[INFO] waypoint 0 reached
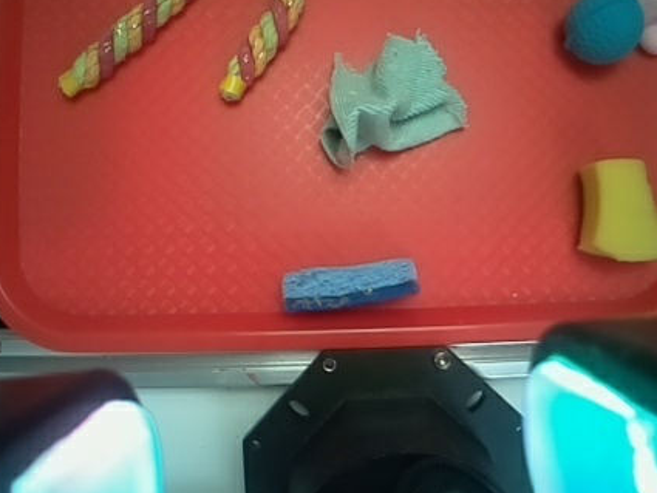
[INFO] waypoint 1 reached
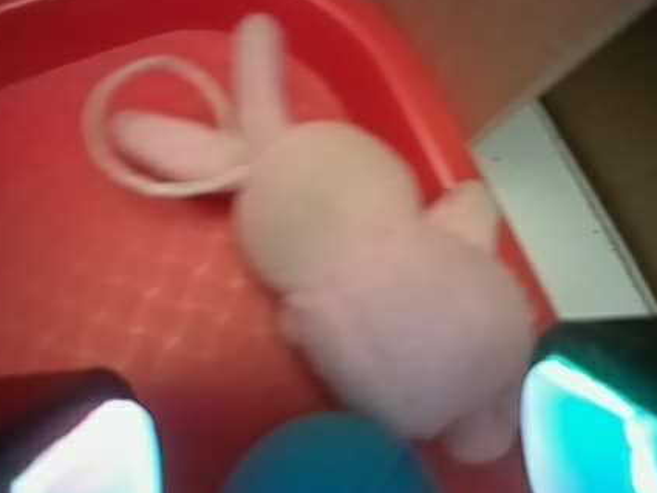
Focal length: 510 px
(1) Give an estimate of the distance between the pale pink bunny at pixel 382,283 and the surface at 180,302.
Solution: Around 4.7cm.
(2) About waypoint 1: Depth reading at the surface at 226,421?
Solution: Around 10.6cm.
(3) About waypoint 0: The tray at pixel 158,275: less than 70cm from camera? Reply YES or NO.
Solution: YES.
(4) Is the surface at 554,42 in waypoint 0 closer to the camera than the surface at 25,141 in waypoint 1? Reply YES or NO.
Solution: NO.
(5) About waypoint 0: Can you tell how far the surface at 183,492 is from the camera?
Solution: Around 29.3cm.
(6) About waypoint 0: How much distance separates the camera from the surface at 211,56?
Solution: Around 28.9cm.
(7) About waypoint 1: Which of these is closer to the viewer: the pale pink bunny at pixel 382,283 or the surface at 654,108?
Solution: The pale pink bunny at pixel 382,283.
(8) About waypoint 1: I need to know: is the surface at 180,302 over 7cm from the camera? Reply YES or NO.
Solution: YES.
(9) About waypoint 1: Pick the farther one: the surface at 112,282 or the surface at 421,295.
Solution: The surface at 112,282.
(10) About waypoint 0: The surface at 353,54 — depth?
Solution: Around 28.6cm.
